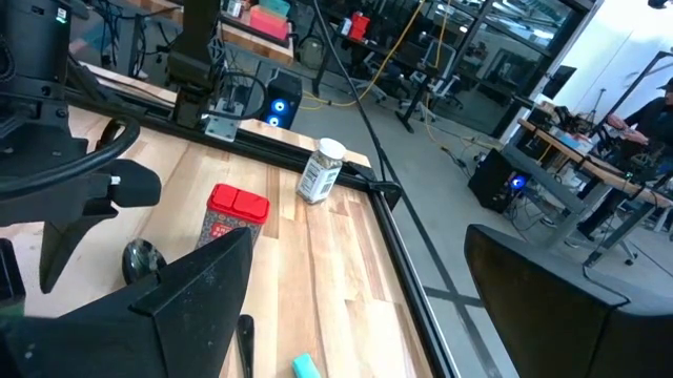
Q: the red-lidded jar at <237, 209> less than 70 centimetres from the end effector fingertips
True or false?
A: True.
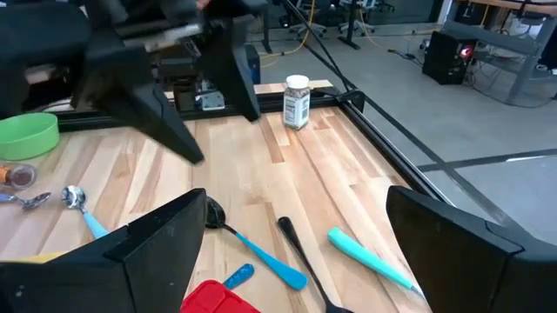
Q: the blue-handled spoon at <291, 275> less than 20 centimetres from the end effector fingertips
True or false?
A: False.
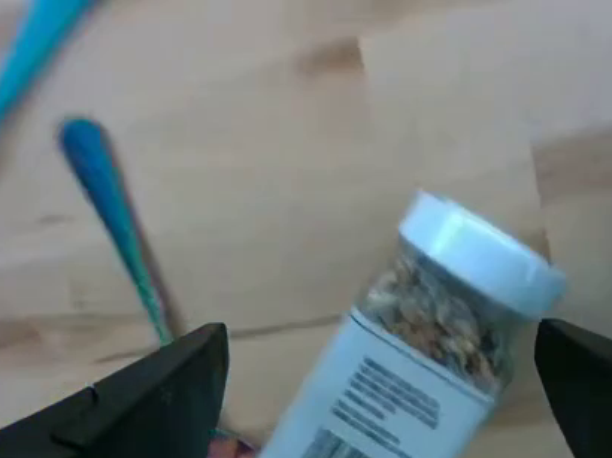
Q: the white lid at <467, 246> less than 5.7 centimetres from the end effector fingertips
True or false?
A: True.
